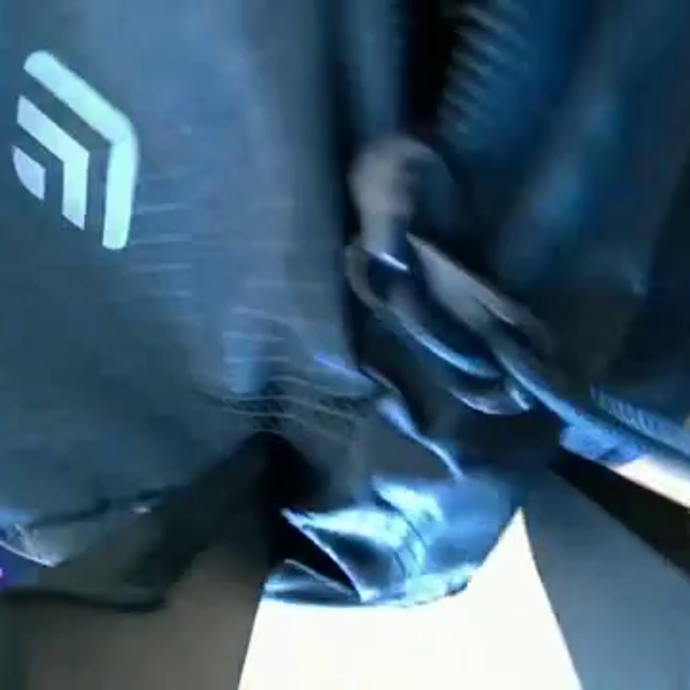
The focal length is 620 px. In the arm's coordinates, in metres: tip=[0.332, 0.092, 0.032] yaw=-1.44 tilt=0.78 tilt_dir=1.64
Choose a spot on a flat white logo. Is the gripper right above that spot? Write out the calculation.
Flat white logo: pixel (79, 165)
Going straight down, the gripper lands at: (406, 459)
Error right in the image ≈ -0.036 m
Error up in the image ≈ 0.050 m
Image right, in the arm's axes = (cos(yaw), sin(yaw)) = (cos(-1.44), sin(-1.44)) = (0.130, -0.991)
Image up, in the arm's axes = (-sin(yaw), cos(yaw)) = (0.991, 0.130)
Move = error right * image right + error up * image up = -0.036 * (0.130, -0.991) + 0.050 * (0.991, 0.130) = (0.045, 0.042) m
New position = tip + move = (0.332, 0.092) + (0.045, 0.042) = (0.377, 0.134) m
Length of the move = sqrt(0.045^2 + 0.042^2) = 0.062 m
Lined up (within 0.02 m)? 0.062 >= 0.02, so no
